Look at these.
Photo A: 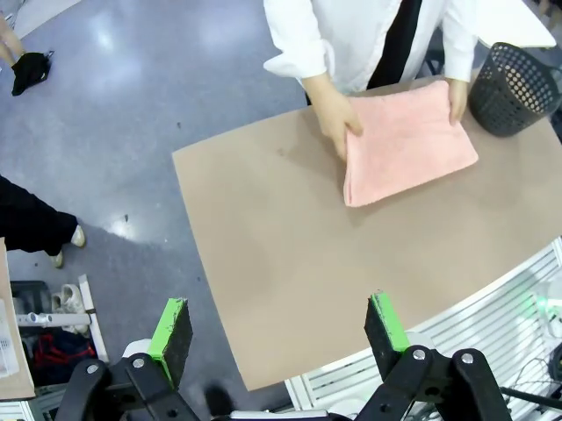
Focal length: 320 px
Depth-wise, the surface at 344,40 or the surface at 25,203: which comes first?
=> the surface at 344,40
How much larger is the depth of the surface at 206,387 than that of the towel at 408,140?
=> 68.9 cm
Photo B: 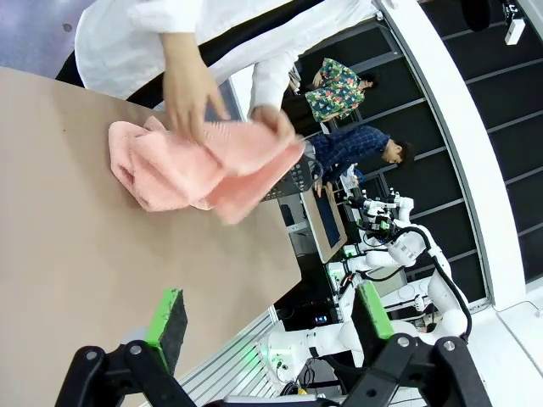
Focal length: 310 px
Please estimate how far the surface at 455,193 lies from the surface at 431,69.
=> 200.6 cm
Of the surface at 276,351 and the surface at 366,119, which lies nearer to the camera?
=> the surface at 276,351
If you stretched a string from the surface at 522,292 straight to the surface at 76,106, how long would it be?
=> 561.8 cm
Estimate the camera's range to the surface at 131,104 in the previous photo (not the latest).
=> 183.7 cm
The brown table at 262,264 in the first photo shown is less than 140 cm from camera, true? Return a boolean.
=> true
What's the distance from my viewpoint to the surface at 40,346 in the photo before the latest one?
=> 129.7 cm
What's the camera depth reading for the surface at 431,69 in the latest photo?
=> 405.7 cm
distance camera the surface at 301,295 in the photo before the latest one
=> 67.5 cm
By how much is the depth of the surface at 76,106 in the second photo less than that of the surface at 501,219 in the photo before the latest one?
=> 22.8 cm
